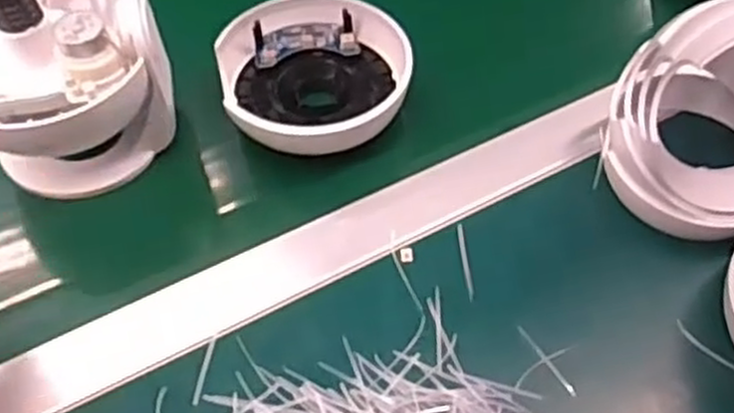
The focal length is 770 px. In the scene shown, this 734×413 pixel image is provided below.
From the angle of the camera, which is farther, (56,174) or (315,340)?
(56,174)

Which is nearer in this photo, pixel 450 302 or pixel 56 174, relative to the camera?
pixel 450 302

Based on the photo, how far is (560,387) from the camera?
0.383 m

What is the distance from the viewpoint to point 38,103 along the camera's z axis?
432mm

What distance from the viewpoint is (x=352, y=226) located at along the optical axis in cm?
45.0

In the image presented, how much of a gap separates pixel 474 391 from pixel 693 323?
132 millimetres

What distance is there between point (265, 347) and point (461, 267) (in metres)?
0.114

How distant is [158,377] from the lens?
0.400 meters

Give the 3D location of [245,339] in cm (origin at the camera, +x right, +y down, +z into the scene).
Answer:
(-6.0, 7.0, 40.8)

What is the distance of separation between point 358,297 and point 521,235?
10.3 cm

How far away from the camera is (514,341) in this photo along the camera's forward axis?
0.400 meters

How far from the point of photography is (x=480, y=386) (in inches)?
15.05

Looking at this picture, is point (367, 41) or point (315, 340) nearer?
point (315, 340)

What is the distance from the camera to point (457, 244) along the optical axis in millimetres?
434

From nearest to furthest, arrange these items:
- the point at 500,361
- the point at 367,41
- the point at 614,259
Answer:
the point at 500,361 → the point at 614,259 → the point at 367,41

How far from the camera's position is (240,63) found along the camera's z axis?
19.76 inches

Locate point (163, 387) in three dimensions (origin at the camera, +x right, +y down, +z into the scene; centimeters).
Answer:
(-9.8, 9.1, 39.6)

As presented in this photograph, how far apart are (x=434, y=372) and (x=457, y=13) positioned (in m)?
0.651

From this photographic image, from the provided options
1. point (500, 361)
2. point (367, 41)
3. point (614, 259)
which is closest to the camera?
point (500, 361)

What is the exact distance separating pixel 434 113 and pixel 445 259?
557mm

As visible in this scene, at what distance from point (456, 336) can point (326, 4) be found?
232 millimetres

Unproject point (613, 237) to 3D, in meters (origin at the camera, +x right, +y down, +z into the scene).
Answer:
(0.149, 0.019, 0.442)

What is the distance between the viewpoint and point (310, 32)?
51.1 cm
